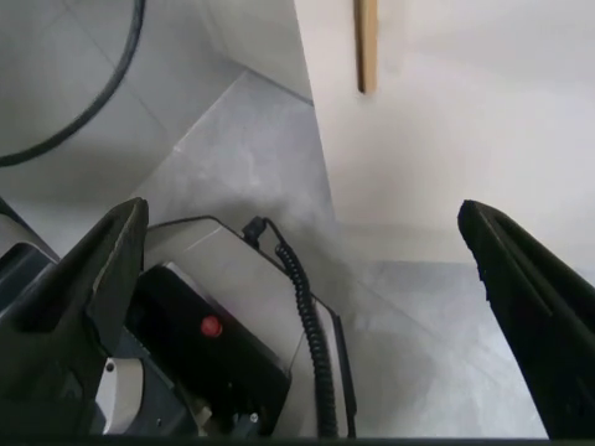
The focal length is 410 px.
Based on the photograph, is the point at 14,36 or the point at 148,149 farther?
the point at 148,149

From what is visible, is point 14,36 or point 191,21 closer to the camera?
point 14,36

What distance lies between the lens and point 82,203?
81.0 cm

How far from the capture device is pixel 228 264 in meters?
0.562

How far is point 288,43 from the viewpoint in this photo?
71.7 cm

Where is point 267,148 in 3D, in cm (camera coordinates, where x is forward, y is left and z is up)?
(89.7, 6.9, 16.6)

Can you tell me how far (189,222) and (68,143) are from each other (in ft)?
1.030

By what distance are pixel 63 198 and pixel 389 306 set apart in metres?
0.657

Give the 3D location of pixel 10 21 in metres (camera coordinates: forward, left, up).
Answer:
(0.542, 0.404, 0.284)

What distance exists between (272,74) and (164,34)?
228 millimetres

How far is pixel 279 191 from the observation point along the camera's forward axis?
857mm

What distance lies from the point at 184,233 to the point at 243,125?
41.6 centimetres

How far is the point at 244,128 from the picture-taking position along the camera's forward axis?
3.034ft

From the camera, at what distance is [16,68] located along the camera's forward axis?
1.910 feet

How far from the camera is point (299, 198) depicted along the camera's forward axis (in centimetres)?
84.3

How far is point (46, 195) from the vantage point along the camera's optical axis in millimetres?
737

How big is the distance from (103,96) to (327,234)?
1.622ft

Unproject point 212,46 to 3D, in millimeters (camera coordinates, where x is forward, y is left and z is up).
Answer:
(857, 183, 380)

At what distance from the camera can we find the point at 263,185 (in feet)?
2.857

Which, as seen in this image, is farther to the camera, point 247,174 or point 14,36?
point 247,174

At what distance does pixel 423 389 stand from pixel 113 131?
73.9 cm
